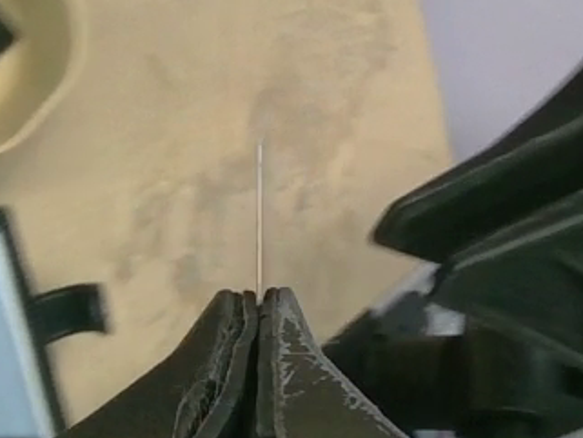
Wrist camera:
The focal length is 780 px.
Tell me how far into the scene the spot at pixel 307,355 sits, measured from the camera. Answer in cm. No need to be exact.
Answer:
Its depth is about 11cm.
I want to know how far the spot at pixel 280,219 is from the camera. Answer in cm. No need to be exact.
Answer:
I'd say 50cm.
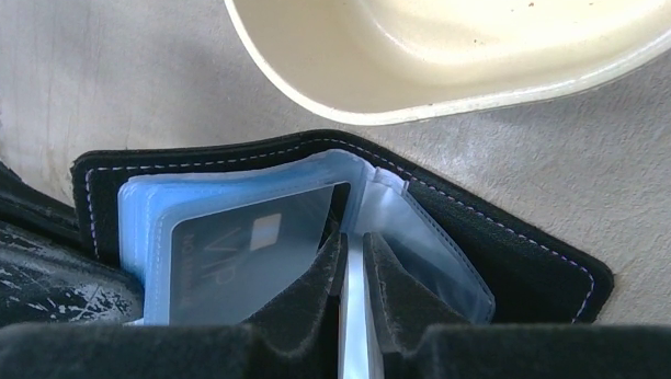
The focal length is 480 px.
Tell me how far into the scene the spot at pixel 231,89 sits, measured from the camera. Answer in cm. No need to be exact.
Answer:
Its depth is about 18cm.
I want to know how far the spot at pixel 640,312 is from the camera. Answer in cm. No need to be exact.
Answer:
I'd say 11cm.
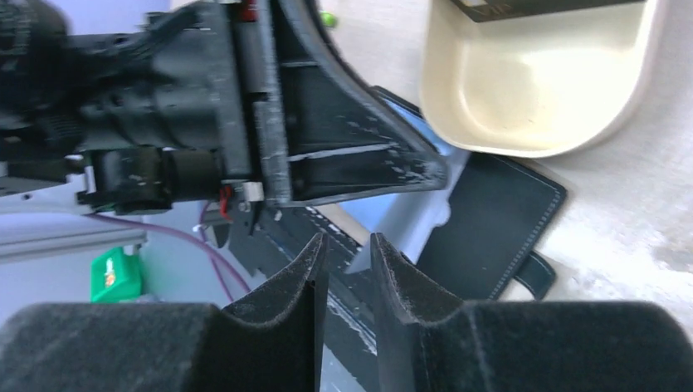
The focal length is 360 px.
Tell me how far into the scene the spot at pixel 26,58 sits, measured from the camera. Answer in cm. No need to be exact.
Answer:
Its depth is about 13cm.
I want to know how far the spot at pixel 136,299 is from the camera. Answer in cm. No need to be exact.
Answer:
I'd say 70cm.
